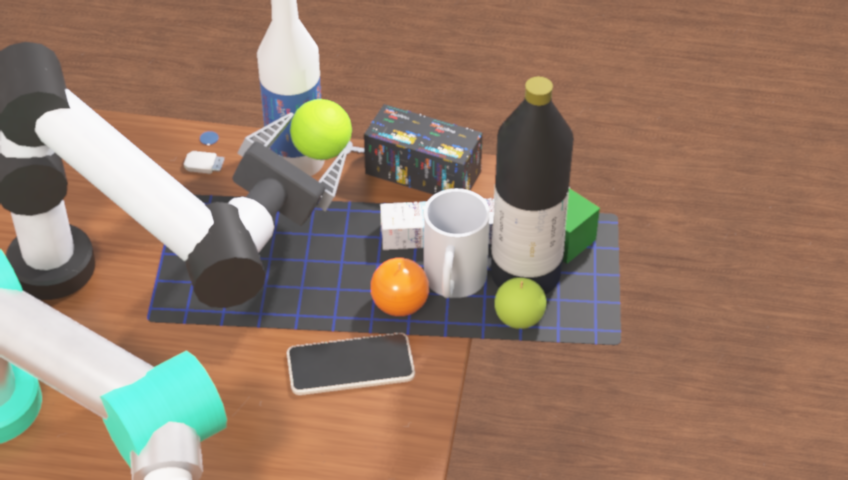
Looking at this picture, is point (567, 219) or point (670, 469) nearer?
point (567, 219)

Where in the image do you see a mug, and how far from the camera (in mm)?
(453,253), 1928 mm

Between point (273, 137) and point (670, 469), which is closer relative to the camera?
point (273, 137)

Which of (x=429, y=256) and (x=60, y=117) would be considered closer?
(x=60, y=117)

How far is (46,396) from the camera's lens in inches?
74.83

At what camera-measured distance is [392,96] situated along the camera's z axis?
11.211ft

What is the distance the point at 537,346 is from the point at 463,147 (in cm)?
94.2

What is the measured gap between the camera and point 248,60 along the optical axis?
3.495 m

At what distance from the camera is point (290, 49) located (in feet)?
6.554

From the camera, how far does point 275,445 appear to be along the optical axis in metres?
1.853

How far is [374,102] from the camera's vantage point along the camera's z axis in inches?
134.03

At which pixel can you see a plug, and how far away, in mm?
[203, 162], 2154 mm

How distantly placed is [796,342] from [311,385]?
1337mm

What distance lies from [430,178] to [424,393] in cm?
32.9

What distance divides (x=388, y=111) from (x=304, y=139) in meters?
0.179

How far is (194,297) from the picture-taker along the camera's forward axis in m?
2.003

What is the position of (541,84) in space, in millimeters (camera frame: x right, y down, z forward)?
(131, -173, 1806)

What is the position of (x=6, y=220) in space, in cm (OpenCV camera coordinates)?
(-53.9, -2.5, 209.4)

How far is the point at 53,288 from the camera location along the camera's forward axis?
1.983 m
